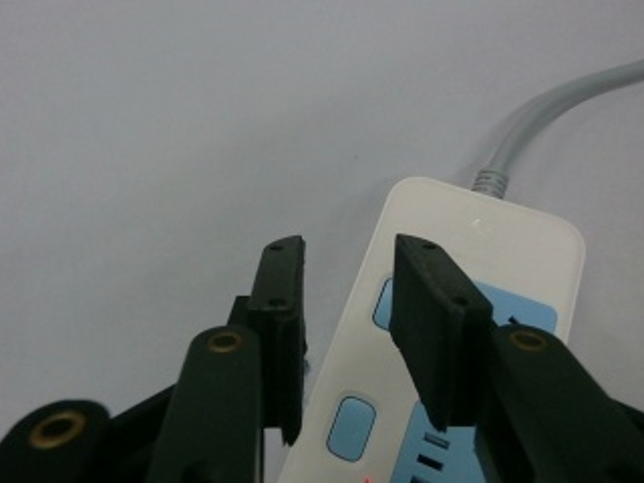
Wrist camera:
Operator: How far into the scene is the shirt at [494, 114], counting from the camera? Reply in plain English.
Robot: The camera can't see the shirt from here.
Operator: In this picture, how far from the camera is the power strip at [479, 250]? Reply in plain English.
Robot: It's roughly 15.3cm from the lens.
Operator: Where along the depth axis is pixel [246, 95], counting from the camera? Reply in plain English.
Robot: 22.2cm or so.
